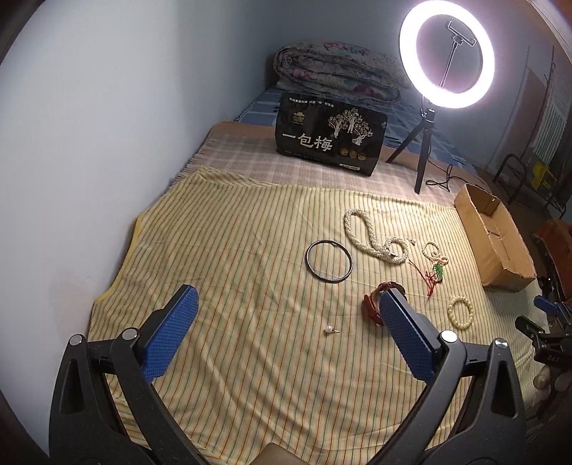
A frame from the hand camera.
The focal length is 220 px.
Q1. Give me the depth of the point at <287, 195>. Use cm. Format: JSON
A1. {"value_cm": 39.3}

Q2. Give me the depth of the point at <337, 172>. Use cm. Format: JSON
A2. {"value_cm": 46.6}

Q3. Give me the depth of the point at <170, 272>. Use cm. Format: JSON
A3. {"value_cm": 26.9}

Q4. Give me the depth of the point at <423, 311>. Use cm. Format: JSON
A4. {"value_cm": 25.8}

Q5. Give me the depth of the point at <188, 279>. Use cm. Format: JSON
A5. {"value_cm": 26.7}

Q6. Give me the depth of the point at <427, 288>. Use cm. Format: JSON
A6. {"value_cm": 28.1}

